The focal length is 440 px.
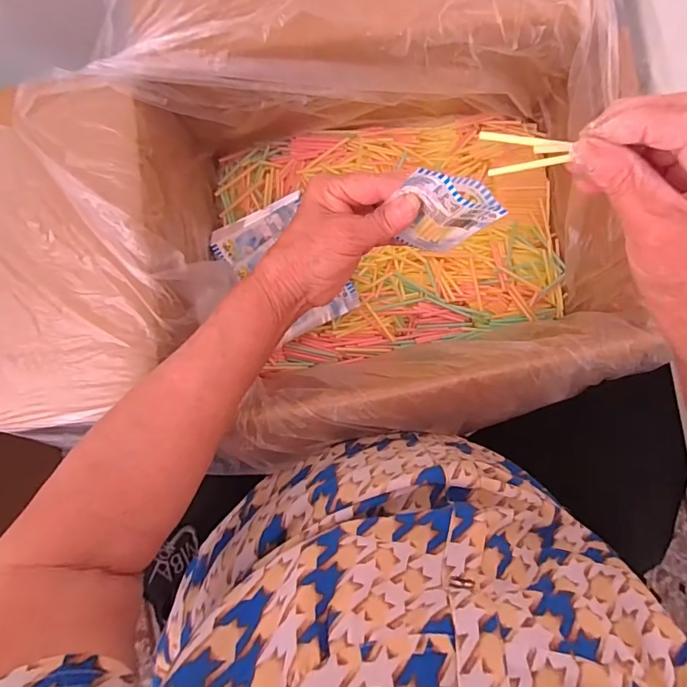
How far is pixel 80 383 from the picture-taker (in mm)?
328

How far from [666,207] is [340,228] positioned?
0.595 feet

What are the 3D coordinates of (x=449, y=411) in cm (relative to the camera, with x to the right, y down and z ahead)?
(8.7, 5.2, 35.4)

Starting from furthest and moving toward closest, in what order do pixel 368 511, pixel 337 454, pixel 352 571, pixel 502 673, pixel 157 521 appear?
pixel 337 454 > pixel 368 511 > pixel 157 521 > pixel 352 571 > pixel 502 673

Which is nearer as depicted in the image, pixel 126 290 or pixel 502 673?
pixel 502 673

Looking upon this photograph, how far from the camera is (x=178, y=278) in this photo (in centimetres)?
33.7

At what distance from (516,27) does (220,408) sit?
342 mm

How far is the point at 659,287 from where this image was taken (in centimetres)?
20.0

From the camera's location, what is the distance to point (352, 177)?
290 mm

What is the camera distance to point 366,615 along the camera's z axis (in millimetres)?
231

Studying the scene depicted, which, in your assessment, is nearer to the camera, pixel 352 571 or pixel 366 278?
pixel 352 571

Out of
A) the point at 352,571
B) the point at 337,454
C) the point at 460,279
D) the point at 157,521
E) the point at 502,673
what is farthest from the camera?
the point at 460,279

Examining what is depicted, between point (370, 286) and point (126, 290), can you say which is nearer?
point (126, 290)

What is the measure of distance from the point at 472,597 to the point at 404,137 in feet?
1.399

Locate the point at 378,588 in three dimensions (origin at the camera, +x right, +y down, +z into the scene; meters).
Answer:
(0.020, 0.127, 0.247)

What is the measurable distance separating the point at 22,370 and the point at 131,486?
0.450 feet

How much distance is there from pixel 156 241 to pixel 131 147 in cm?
6.7

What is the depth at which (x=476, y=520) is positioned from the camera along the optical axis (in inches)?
11.19

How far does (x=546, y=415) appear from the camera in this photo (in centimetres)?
56.3

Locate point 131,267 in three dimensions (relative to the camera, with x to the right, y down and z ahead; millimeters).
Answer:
(-143, -55, 317)

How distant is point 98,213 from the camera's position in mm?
308

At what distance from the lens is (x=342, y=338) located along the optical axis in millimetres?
493

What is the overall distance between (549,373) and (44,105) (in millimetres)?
411
